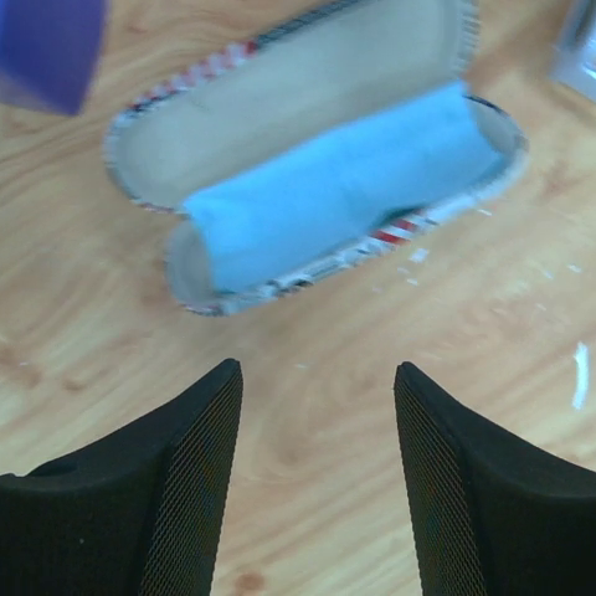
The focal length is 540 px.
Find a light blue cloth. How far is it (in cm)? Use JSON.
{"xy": [405, 155], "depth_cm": 23.9}
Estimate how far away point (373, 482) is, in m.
0.283
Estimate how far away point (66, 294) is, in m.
0.263
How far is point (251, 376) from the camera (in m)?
0.272
